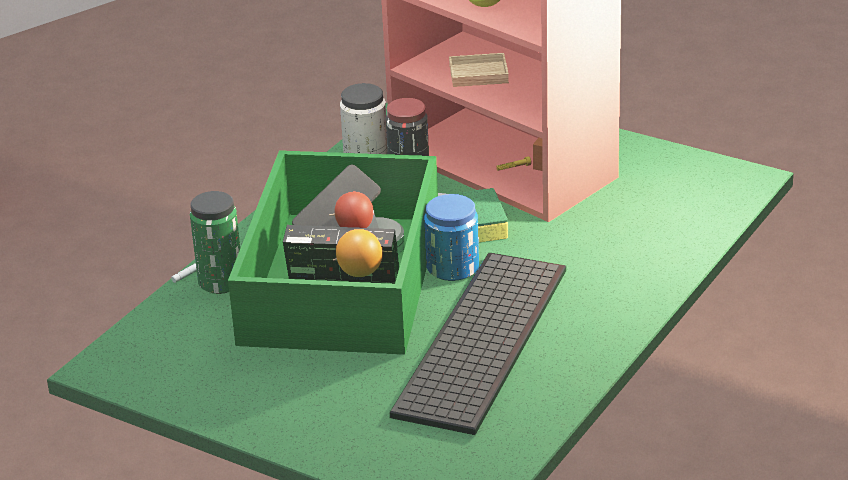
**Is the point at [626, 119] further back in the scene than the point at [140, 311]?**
Yes

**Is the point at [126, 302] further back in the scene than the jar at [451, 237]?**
Yes

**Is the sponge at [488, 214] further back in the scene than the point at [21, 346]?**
No

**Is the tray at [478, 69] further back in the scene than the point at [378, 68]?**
No

